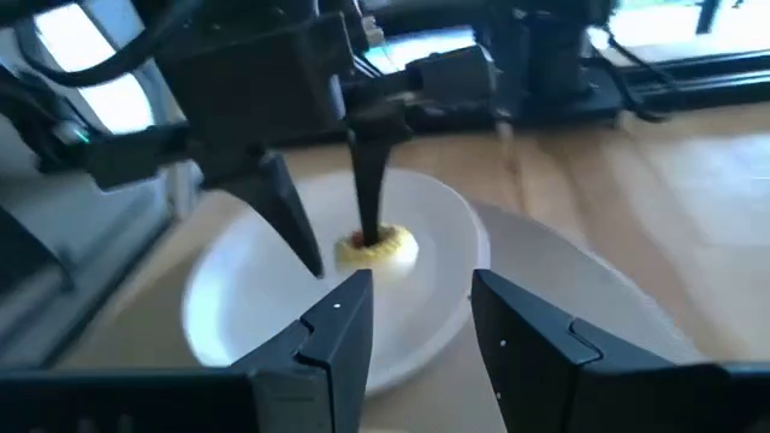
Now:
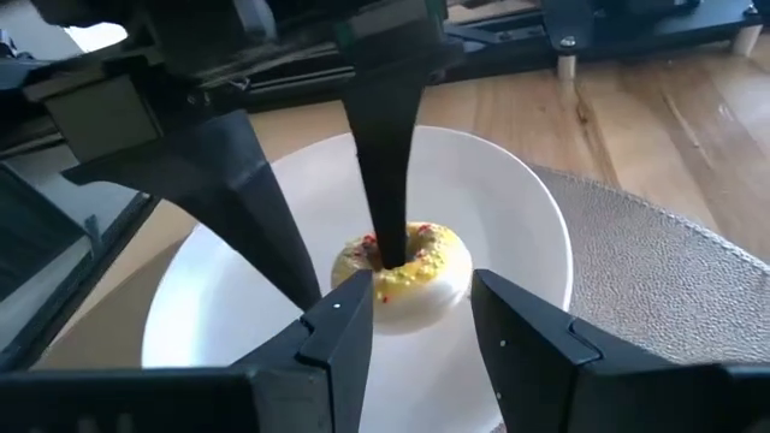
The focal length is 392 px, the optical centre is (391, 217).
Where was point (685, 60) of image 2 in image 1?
[586, 131]
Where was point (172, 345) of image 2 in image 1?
[206, 321]
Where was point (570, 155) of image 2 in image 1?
[500, 195]
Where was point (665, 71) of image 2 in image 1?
[572, 138]
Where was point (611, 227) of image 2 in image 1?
[522, 245]
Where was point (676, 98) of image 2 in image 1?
[576, 157]
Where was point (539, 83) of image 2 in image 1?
[484, 142]
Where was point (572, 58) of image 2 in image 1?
[506, 124]
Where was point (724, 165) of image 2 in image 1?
[599, 205]
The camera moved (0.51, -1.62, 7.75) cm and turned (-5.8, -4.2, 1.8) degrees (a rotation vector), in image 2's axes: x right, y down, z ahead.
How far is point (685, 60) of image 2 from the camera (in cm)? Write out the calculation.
In image 1: (586, 131)
Lens distortion: small
Without the rotation = (586, 131) rotated by (5.8, 4.2, -1.8) degrees = (626, 77)
Parallax in x = 626 - 685 = -59 px
Pixels from centre = 626 - 391 = 235 px
Depth = (focal length * move right - pixels from centre * move ahead) / parallax = (392 * 0.51 - 235 * 7.75) / (-59) = (199.92 - 1821.25) / (-59) = -1621.33 / (-59) = 27.5 cm
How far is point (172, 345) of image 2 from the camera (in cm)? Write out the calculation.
In image 1: (206, 321)
Lens distortion: small
Without the rotation = (206, 321) rotated by (5.8, 4.2, -1.8) degrees = (246, 282)
Parallax in x = 246 - 172 = 74 px
Pixels from centre = 246 - 391 = -145 px
Depth = (focal length * move right - pixels from centre * move ahead) / parallax = (392 * 0.51 - (-145) * 7.75) / 74 = (199.92 - (-1123.75)) / 74 = 1323.67 / 74 = 17.9 cm
